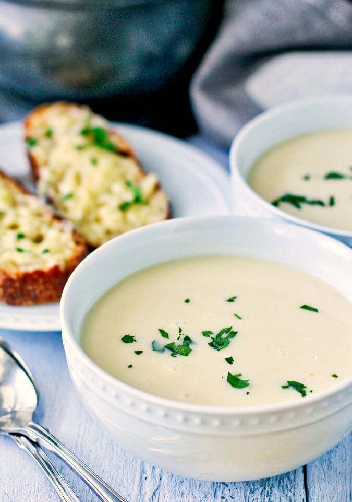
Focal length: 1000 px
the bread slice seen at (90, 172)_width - 5.4 cm
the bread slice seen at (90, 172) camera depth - 55.5 cm
